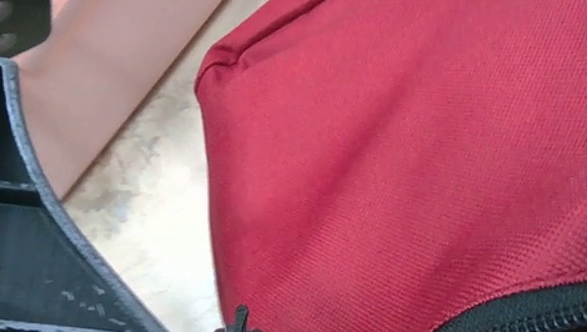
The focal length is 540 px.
In camera coordinates, the black zipper near 585,301 has a depth of 121 millimetres.
Point 269,231 lies at a distance from the black zipper near 585,301 of about 112 millimetres.
Point 535,99 sits 164 millimetres from the camera.
